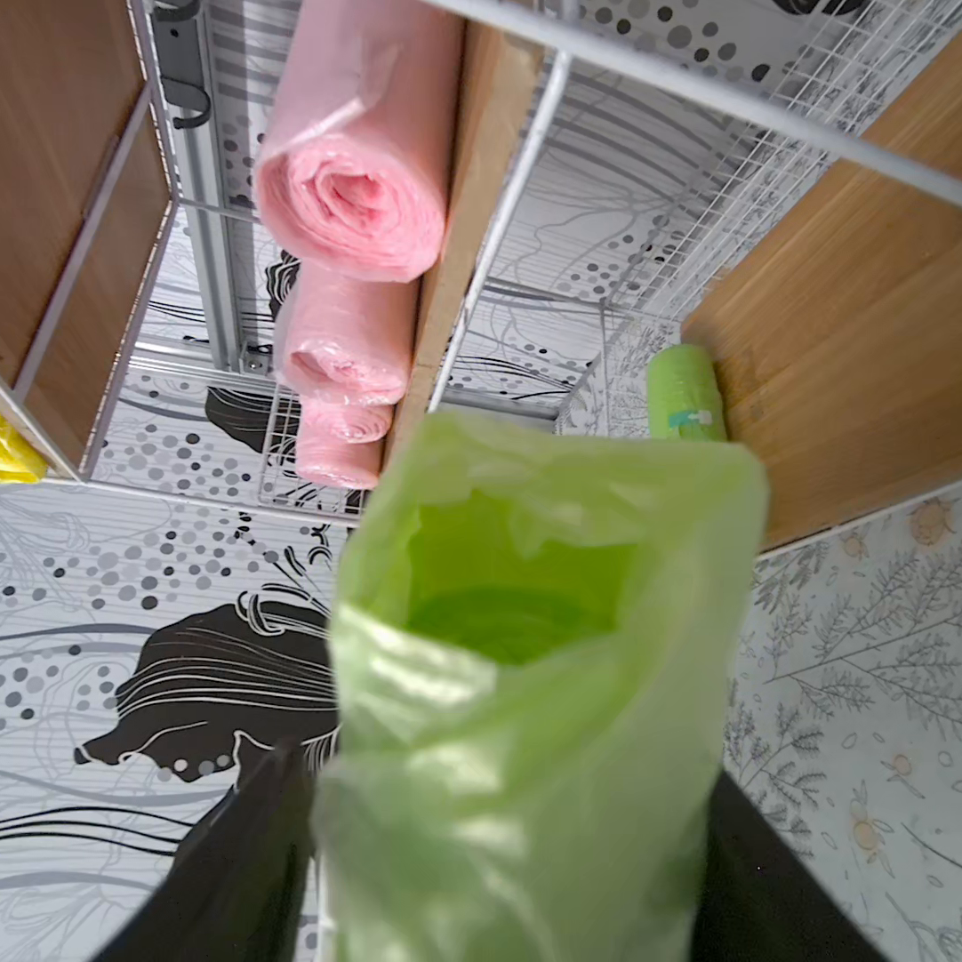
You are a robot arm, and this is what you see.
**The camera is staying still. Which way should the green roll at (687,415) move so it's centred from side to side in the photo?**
Left.

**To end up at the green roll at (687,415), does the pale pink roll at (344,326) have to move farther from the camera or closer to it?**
Farther.

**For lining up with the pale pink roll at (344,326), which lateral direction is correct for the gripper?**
Left.

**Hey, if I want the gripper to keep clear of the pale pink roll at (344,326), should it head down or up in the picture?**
Down.

